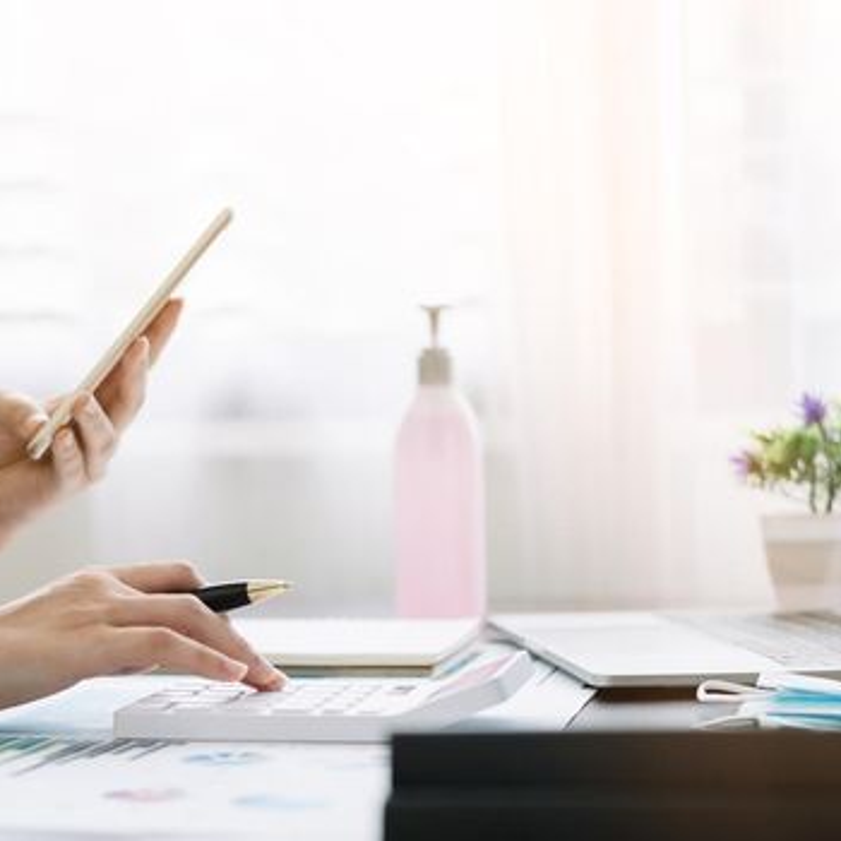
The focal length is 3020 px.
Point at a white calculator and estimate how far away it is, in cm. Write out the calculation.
Position in the image: (320, 705)
Opposite edges: (114, 724), (522, 686)
Apparent span = √((522 - 114)² + (724 - 686)²) = 410 px
Physical span ≈ 17.5 cm
Distance from the camera = focal length · physical span / apparent span = 3020 · 17.5 / 410 = 128.9 cm
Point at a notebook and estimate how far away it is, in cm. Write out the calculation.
Position in the image: (361, 645)
Opposite edges: (236, 628), (474, 640)
Apparent span = √((474 - 236)² + (640 - 628)²) = 238 px
Physical span ≈ 11.7 cm
Distance from the camera = focal length · physical span / apparent span = 3020 · 11.7 / 238 = 148.5 cm
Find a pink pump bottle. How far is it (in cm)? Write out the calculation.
Position in the image: (440, 496)
Opposite edges: (436, 306), (443, 616)
Apparent span = √((443 - 436)² + (616 - 306)²) = 310 px
Physical span ≈ 18.0 cm
Distance from the camera = focal length · physical span / apparent span = 3020 · 18.0 / 310 = 175.4 cm
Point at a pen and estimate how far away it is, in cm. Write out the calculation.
Position in the image: (239, 594)
Opposite edges: (193, 594), (289, 587)
Apparent span = √((289 - 193)² + (594 - 587)²) = 96 px
Physical span ≈ 4.4 cm
Distance from the camera = focal length · physical span / apparent span = 3020 · 4.4 / 96 = 138.4 cm
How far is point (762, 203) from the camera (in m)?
1.936
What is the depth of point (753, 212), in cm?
193.6
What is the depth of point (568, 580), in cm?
197.6
